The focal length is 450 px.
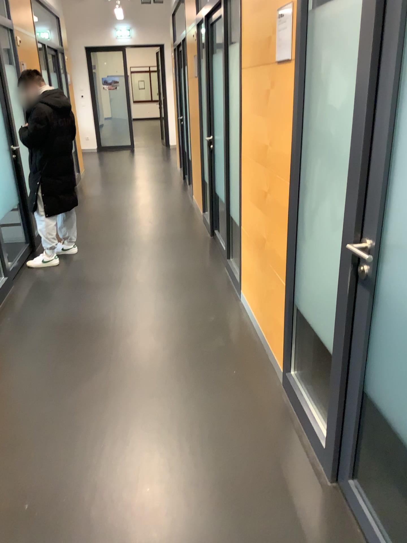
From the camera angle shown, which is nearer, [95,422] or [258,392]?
[95,422]

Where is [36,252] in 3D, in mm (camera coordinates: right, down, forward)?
(-1612, -127, 4359)

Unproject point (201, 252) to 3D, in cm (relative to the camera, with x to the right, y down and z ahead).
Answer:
(-1, -13, 430)

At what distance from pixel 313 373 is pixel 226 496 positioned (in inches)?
29.3

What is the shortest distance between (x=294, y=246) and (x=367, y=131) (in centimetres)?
93

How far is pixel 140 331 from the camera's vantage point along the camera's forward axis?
116 inches

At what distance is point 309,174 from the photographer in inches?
74.4

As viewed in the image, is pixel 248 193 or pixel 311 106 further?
pixel 248 193

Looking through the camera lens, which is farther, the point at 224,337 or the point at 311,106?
the point at 224,337

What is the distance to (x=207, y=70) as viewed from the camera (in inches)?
167

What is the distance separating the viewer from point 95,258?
4.25m

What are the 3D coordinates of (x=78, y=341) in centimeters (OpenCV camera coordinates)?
(-79, 48, 287)

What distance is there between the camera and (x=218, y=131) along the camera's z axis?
13.3 feet

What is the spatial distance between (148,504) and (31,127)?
324 centimetres

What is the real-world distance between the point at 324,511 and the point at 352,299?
0.82 metres

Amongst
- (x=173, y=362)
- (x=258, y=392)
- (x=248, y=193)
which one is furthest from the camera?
(x=248, y=193)

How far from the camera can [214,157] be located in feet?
14.0

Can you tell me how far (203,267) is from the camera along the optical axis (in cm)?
396

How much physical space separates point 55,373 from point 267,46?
205 centimetres

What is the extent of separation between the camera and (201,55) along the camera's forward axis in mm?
4422

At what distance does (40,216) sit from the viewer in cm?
412

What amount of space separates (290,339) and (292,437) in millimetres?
533

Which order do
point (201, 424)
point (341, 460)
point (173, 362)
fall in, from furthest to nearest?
point (173, 362)
point (201, 424)
point (341, 460)
